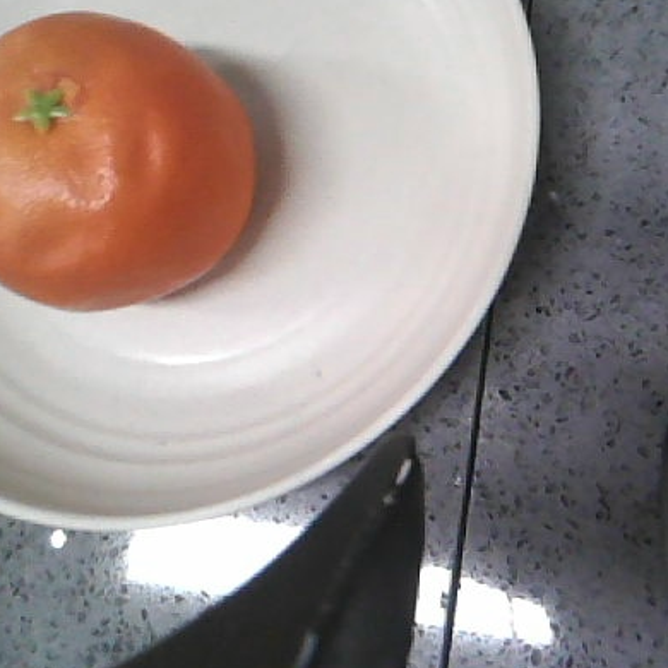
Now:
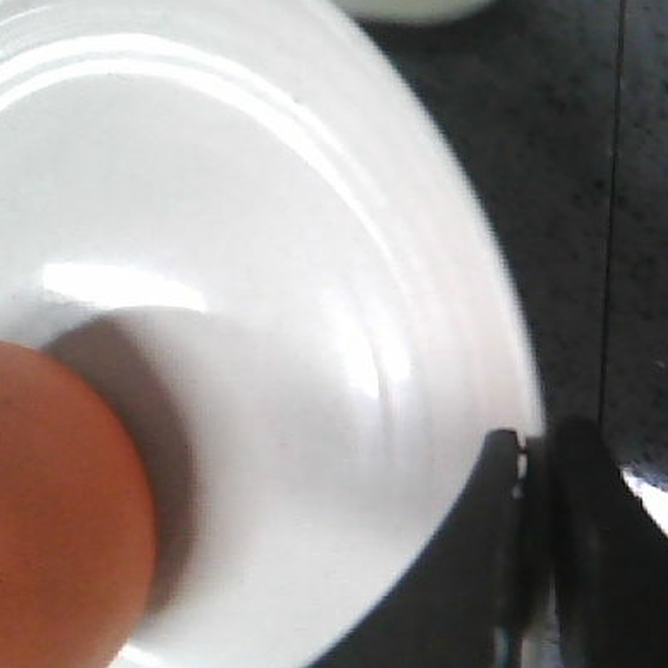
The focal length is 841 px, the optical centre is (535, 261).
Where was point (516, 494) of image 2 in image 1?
on the gripper
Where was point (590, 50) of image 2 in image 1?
out of view
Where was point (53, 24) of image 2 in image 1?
out of view
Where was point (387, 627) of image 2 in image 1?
on the gripper
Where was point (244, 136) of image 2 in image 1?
out of view
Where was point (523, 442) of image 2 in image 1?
on the gripper
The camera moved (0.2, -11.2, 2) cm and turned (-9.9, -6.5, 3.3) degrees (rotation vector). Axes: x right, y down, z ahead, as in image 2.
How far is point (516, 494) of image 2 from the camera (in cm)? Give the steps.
In image 1: it moves with the camera, so can't triangulate
Depth by eye ≈ 9.3 cm
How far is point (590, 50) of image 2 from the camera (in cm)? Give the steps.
In image 1: out of view, so can't triangulate
Depth by eye ≈ 21.5 cm
